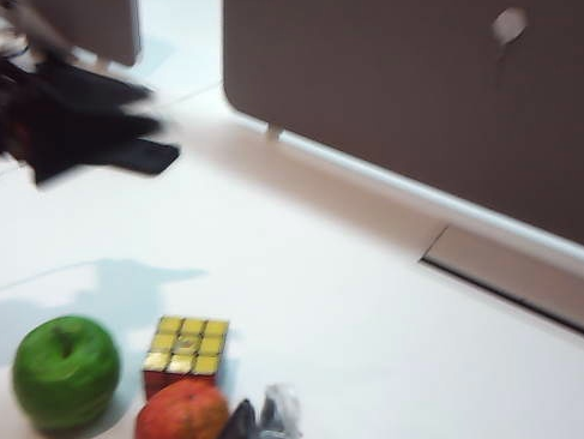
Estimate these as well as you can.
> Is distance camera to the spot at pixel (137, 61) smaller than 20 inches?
no
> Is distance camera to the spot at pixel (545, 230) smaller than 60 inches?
yes
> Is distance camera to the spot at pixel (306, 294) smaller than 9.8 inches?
no
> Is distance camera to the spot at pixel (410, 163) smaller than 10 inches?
no
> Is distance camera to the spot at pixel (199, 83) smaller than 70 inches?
yes
